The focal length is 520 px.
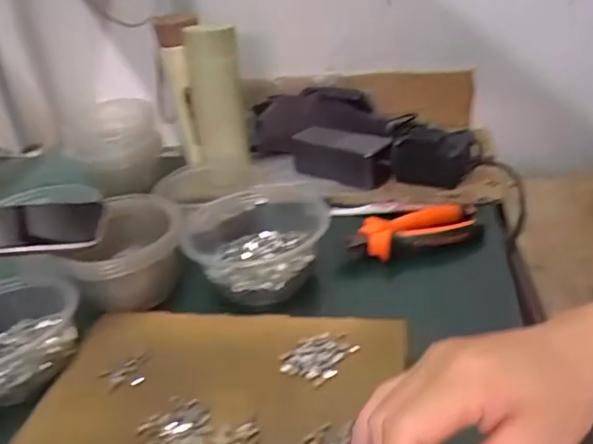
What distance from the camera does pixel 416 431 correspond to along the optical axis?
0.741 feet

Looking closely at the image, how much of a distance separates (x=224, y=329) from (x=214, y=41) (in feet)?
1.071

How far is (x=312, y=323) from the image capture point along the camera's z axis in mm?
430

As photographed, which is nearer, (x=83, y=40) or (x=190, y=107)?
(x=190, y=107)

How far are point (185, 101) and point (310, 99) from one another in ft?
0.559

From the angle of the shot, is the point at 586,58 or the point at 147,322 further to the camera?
the point at 586,58

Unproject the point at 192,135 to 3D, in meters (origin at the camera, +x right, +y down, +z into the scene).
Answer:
(-0.140, -0.116, 0.698)

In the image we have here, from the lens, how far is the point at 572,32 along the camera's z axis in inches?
23.94

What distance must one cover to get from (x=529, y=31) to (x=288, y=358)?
1.476 ft

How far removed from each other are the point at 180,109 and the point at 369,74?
0.277 metres

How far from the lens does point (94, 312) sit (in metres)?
0.458

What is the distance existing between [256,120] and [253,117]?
0.038 m

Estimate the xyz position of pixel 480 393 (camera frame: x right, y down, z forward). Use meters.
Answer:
(0.080, 0.075, 0.226)

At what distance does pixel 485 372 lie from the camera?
0.229m

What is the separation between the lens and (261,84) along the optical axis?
2.481ft

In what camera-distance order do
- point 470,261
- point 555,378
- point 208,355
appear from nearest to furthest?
point 555,378
point 208,355
point 470,261

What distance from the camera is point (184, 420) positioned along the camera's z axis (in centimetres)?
35.2

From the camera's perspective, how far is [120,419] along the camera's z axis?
0.366 metres

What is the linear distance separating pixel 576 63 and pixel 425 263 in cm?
35.1

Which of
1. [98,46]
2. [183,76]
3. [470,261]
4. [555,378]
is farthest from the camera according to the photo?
[98,46]

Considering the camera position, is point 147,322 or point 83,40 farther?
point 83,40

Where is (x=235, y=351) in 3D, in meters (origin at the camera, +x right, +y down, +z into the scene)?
(-0.047, 0.100, 0.398)

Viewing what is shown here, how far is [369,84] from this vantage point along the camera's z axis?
0.754 metres
